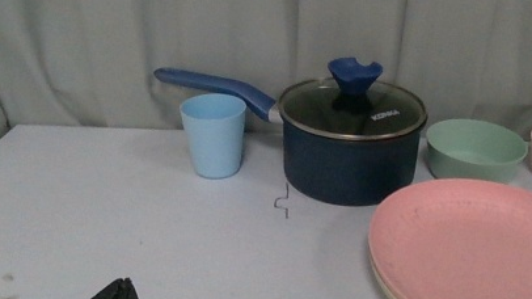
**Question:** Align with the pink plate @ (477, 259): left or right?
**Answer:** Relative to the end effector, the pink plate @ (477, 259) falls on the right.

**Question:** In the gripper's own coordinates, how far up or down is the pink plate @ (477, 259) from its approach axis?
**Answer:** The up/down offset of the pink plate @ (477, 259) from the tool axis, in the gripper's frame, is 248 millimeters down.

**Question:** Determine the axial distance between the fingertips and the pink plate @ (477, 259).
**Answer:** In the pointing direction, the distance still to close between the jaws and the pink plate @ (477, 259) is 311 millimeters.

